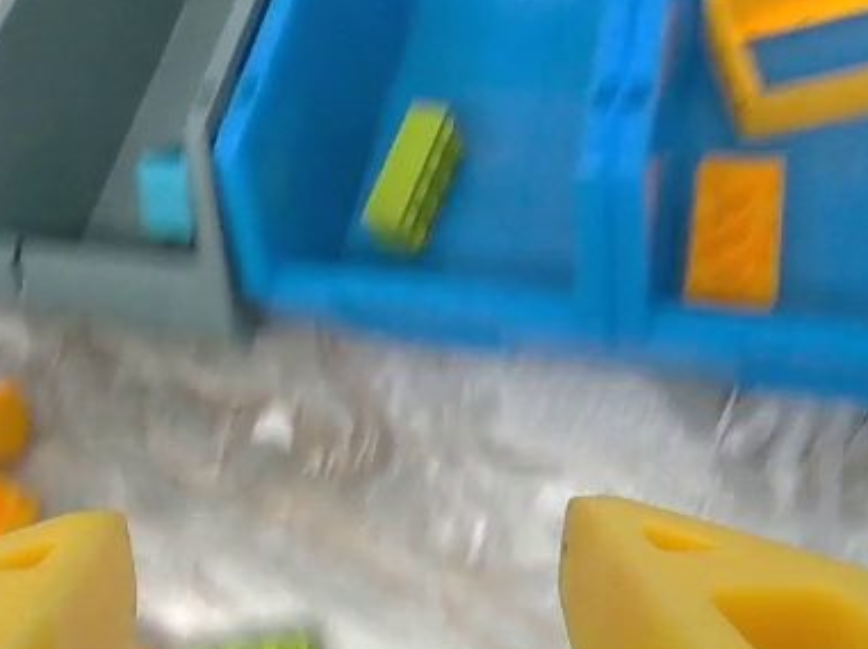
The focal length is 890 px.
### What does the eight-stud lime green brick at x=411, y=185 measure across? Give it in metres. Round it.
Around 0.03 metres.

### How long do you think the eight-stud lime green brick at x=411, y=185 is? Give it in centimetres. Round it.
Around 7 centimetres.

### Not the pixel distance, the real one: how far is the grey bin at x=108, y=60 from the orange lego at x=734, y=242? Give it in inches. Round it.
Around 14 inches.

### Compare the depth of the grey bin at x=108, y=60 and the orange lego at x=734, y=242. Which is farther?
The grey bin.

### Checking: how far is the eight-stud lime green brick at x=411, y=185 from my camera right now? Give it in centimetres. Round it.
Around 41 centimetres.

